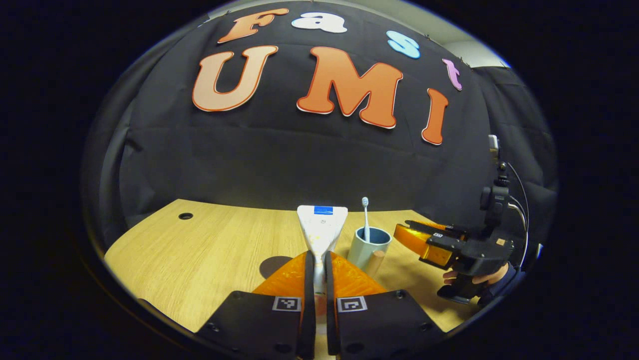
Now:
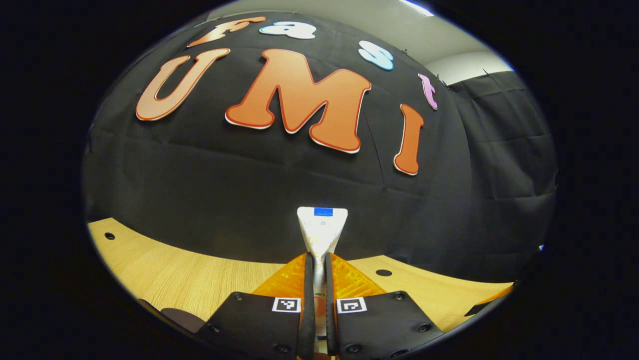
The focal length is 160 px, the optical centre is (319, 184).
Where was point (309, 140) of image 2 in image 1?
[359, 120]
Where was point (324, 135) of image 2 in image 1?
[370, 116]
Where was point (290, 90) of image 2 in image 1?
[342, 83]
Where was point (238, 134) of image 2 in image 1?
[309, 118]
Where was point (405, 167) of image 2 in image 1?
[431, 138]
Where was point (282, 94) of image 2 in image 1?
[337, 87]
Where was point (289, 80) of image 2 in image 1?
[340, 75]
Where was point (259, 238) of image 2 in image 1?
[325, 191]
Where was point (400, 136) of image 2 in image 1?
[427, 114]
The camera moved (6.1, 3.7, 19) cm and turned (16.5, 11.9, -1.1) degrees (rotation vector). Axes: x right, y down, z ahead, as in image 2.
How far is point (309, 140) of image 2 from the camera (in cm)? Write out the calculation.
In image 1: (359, 120)
Lens distortion: too large to triangulate
Estimated depth ≈ 41.9 cm
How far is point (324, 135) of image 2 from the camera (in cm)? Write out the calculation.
In image 1: (370, 116)
Lens distortion: too large to triangulate
Estimated depth ≈ 43.1 cm
